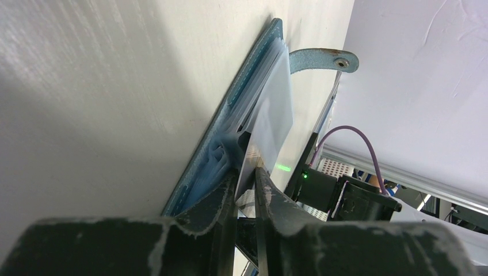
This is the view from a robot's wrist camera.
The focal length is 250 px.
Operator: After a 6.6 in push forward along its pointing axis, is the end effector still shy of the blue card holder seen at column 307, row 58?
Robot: No.
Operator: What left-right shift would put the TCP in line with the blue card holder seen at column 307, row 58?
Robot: 1.7 in to the right.
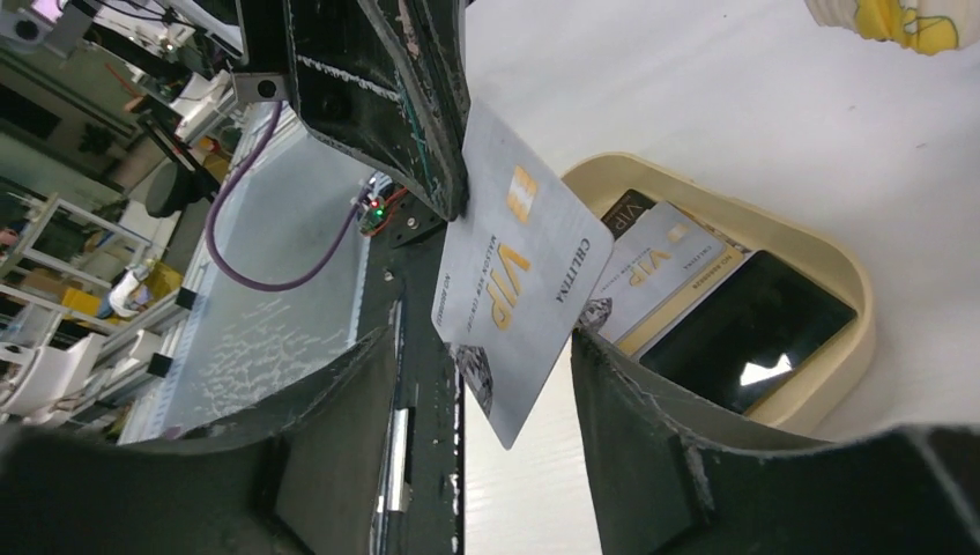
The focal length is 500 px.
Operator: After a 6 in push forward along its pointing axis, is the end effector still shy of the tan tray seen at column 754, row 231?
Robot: No.
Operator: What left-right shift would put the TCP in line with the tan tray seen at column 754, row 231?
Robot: 5.3 in to the right.
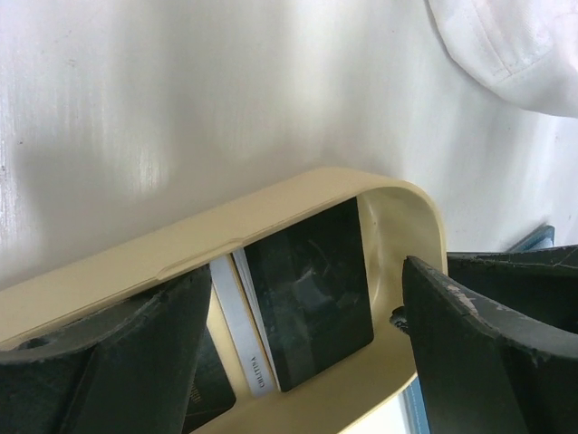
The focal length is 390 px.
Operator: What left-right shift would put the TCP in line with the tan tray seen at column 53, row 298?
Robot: 2.8 in to the left.
